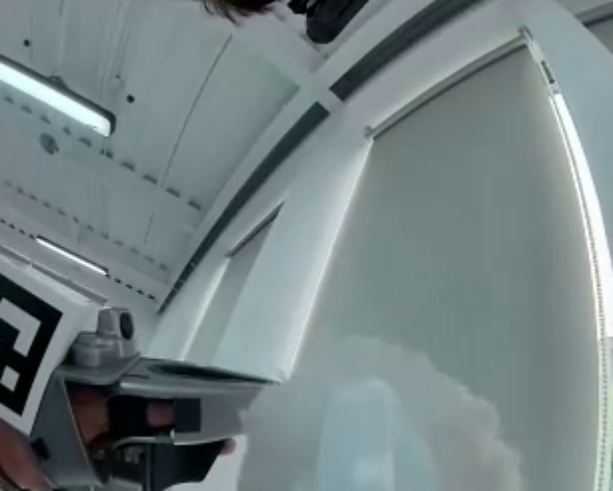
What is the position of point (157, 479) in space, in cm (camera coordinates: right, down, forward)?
(-10.5, 14.0, 15.2)

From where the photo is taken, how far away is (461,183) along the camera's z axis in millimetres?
664

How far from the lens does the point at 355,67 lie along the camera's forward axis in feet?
4.331

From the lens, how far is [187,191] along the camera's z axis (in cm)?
242.6

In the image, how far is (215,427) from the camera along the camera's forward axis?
13.7 cm

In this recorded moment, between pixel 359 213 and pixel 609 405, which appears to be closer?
pixel 609 405

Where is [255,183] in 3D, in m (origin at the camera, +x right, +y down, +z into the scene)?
(-0.321, -0.393, 2.015)

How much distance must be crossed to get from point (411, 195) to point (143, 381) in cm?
78.4

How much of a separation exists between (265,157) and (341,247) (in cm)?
103.5

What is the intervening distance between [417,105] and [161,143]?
5.549ft

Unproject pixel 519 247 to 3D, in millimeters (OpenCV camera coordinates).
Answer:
(348, -17, 438)

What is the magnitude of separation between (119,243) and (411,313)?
355.7 cm

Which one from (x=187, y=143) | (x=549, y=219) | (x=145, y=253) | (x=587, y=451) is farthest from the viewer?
(x=145, y=253)

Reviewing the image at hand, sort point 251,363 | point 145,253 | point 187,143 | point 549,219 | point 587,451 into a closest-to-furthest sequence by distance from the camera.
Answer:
point 587,451
point 549,219
point 251,363
point 187,143
point 145,253

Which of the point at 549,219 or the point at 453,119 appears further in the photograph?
the point at 453,119

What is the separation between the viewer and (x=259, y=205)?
1.934m

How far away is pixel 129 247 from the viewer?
3.315 m

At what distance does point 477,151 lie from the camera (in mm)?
685

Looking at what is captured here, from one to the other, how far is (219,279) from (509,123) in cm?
194.9

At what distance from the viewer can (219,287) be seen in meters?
2.089

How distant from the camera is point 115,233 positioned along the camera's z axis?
3.146m

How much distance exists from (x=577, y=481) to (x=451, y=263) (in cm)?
42.6

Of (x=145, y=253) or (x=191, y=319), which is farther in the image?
(x=145, y=253)
